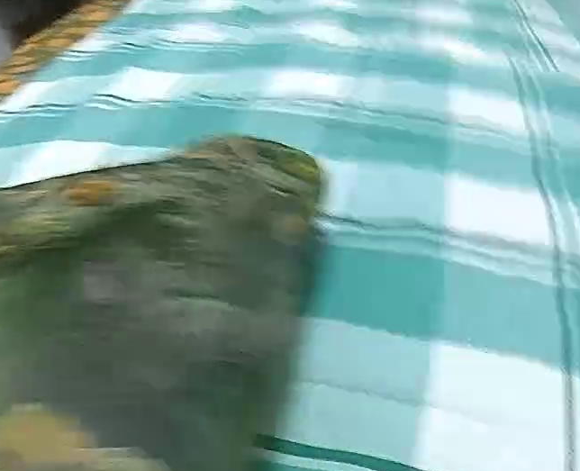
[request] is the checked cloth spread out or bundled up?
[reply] spread out
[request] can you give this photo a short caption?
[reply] blurry dark green item over checked fabric
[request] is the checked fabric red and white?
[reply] no, the checked fabric is teal and white.
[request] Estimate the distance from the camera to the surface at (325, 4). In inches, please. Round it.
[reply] about 32 inches
